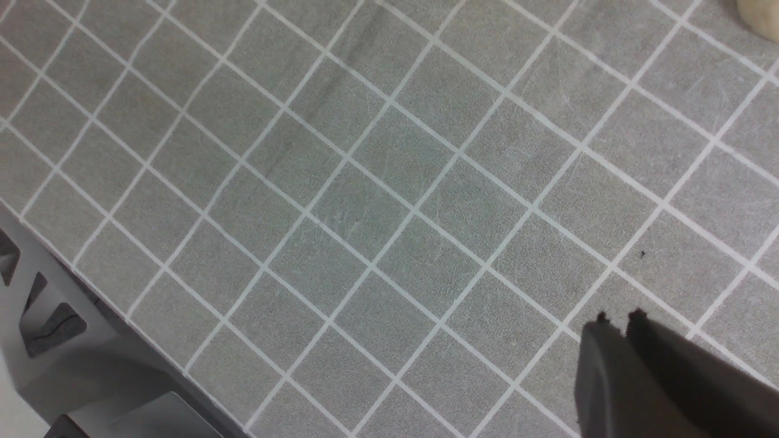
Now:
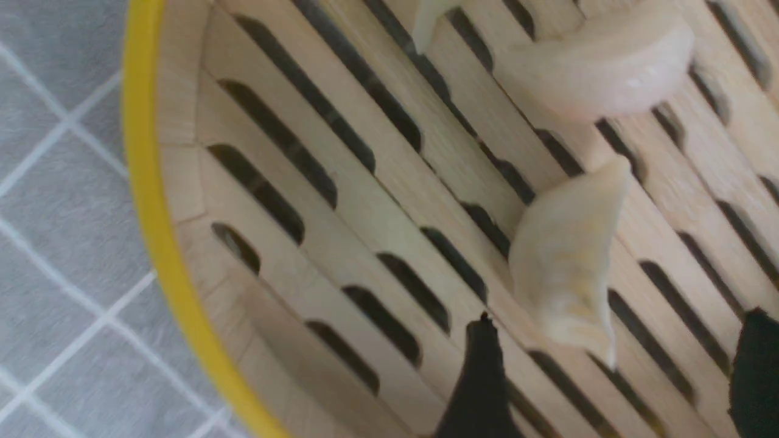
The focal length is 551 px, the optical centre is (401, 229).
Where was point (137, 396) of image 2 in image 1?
out of view
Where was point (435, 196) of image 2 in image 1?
out of view
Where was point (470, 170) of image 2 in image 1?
out of view
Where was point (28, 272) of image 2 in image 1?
out of view
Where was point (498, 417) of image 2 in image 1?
on the gripper
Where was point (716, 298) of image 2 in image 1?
out of view
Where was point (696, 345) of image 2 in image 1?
out of view
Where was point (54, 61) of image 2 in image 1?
out of view
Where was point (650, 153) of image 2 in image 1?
out of view
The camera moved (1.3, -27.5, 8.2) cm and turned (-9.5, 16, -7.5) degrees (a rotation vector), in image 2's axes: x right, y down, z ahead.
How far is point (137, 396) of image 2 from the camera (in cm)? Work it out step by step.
In image 1: out of view, so can't triangulate
Depth by eye: about 18.8 cm
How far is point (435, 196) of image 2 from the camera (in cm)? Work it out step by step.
In image 1: out of view, so can't triangulate
Depth by eye: about 15.7 cm
